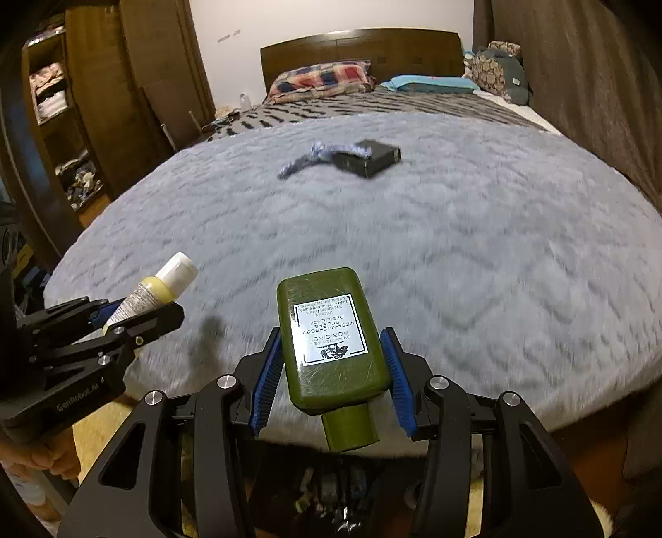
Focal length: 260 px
Which would the camera see as farther away: the surface at <158, 289> or the surface at <418, 372>?

The surface at <158, 289>

Find a flat green bottle and give the pixel. Don't guess: give 'N/A' if it isn't shown.

<331, 335>

